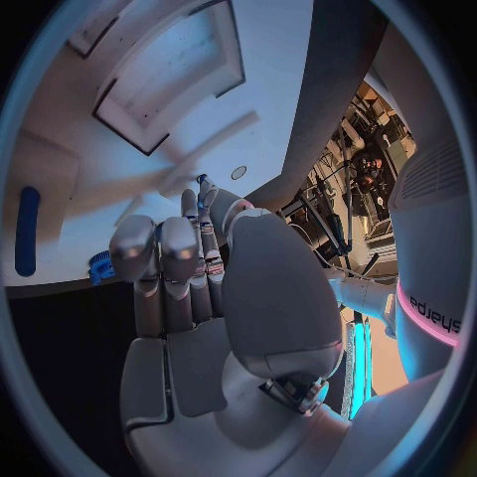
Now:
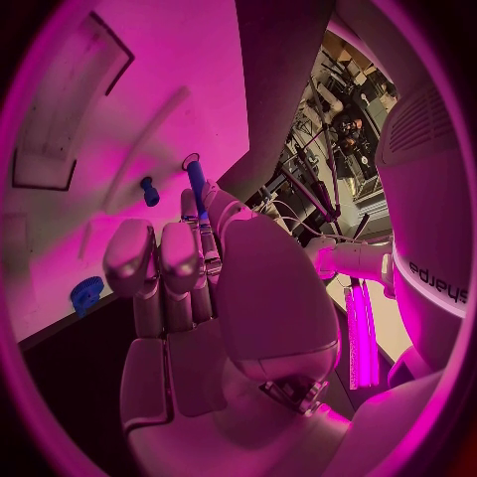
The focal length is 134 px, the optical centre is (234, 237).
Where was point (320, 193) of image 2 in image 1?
[334, 226]
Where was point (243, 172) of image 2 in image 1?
[270, 192]
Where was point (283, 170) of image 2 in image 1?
[302, 197]
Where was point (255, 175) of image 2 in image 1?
[278, 197]
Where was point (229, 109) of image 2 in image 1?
[277, 138]
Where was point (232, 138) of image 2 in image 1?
[272, 161]
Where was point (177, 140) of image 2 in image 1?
[236, 152]
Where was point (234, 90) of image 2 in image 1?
[285, 125]
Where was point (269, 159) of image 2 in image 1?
[293, 185]
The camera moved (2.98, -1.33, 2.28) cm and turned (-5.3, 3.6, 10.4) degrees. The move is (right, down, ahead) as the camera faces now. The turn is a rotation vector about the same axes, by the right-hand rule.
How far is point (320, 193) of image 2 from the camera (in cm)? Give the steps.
In image 1: (334, 226)
Lens distortion: too large to triangulate
Depth by eye ≈ 58.2 cm
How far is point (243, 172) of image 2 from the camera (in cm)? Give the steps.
In image 1: (270, 192)
Lens distortion: too large to triangulate
Depth by eye ≈ 29.7 cm
